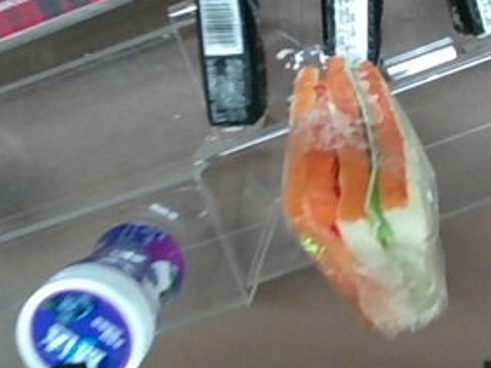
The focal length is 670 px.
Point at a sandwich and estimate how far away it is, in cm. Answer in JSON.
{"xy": [365, 200], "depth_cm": 25.3}
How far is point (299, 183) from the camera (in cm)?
26.6
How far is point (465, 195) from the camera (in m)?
0.504
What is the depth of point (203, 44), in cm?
34.8
